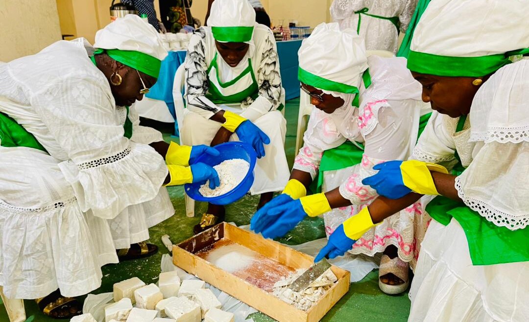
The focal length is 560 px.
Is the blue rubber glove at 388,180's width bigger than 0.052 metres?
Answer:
yes
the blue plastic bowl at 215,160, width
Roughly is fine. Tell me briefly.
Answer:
I'd put it at 0.3 metres.
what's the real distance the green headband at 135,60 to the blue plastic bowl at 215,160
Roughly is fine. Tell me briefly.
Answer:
~0.7 metres
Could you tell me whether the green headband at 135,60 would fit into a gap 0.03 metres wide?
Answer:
no
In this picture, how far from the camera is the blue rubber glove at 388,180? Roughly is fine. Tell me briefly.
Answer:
About 1.8 metres from the camera.
